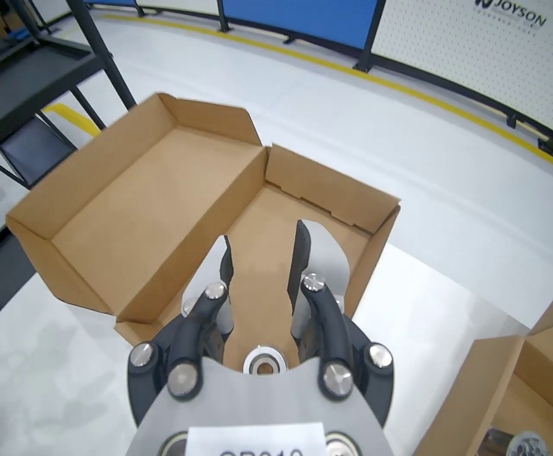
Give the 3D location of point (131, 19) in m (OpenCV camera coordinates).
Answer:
(-1.429, -2.149, 1.897)

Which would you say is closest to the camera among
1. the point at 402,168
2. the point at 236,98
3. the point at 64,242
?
the point at 64,242

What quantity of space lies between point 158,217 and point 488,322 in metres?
0.474

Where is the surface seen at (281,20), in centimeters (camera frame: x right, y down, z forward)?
(8.5, -159.9, 147.7)

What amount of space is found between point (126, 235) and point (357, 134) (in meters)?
1.151

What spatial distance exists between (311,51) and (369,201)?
5.849ft

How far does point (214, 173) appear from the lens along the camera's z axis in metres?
0.305

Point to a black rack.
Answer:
(48, 56)

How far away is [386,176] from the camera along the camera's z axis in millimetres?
956

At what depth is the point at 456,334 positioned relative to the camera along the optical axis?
0.257 m

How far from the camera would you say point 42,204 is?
0.944ft

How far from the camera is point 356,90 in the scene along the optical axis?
4.111 ft

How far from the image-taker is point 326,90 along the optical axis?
1.255 metres

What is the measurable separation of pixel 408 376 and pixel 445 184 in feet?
3.373

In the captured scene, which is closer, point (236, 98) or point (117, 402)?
point (117, 402)

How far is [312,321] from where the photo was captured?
3.23 inches

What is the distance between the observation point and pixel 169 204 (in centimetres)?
28.8
